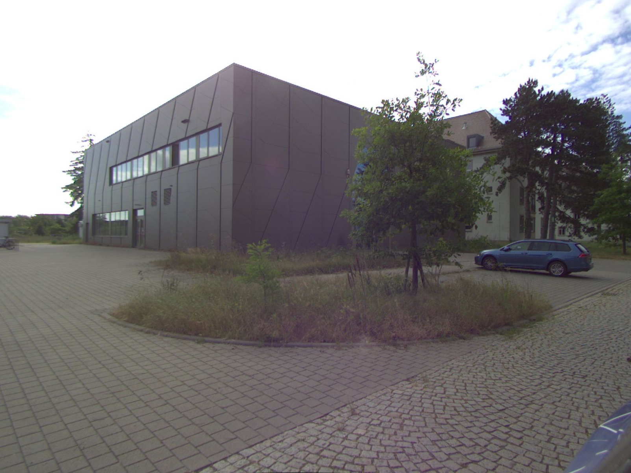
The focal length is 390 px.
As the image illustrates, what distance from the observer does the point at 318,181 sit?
81.6ft

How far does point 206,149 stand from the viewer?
2254cm

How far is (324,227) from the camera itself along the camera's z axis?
2528cm

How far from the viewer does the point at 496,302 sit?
7.80 metres

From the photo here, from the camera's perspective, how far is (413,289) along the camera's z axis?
9.19 meters

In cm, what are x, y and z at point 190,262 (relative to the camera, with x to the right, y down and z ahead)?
(-486, 97, 1500)

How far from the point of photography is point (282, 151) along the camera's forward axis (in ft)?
74.8

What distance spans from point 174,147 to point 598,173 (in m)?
41.4

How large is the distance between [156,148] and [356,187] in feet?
76.2

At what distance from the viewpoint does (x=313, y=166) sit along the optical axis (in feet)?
80.7

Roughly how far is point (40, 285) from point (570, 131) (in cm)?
4493

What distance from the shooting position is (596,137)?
39.2m

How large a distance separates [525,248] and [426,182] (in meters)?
10.7

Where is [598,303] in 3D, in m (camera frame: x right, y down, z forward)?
(6.80, 1.54, 9.77)

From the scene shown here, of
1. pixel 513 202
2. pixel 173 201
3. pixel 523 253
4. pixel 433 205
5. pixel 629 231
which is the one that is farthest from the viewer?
pixel 513 202

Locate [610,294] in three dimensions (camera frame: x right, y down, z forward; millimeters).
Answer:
(8392, 1591, 11599)

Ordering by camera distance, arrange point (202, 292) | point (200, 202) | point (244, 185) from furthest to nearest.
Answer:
1. point (200, 202)
2. point (244, 185)
3. point (202, 292)

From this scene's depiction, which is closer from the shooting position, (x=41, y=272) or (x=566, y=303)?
(x=566, y=303)

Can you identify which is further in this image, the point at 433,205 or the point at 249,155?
the point at 249,155

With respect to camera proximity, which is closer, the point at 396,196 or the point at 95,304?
the point at 95,304

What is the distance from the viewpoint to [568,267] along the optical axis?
16.3 m

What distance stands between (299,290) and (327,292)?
1.83 ft

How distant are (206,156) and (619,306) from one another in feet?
63.9
